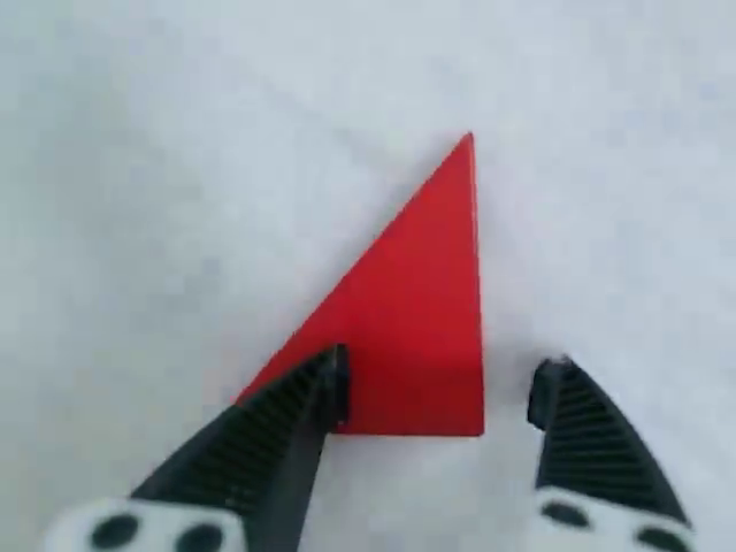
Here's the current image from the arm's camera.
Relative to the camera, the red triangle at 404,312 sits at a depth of 12.7 cm.
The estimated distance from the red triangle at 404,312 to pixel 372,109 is 5.0 cm.
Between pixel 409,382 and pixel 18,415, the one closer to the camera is pixel 409,382.
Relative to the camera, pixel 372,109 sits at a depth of 12.5 cm.
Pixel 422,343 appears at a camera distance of 12.6 cm.
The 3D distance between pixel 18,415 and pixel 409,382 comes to 12.8 cm.
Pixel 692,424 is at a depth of 13.2 cm.
